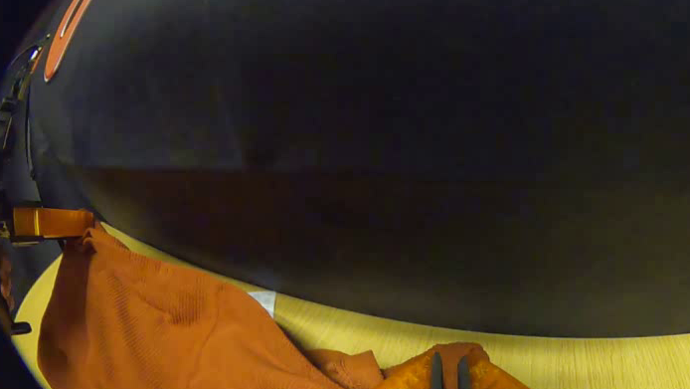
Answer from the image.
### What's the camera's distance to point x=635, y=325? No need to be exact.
16 cm

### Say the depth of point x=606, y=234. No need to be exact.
12 cm

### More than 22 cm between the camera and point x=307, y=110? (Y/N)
N

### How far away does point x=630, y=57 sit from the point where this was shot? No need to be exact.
7 cm

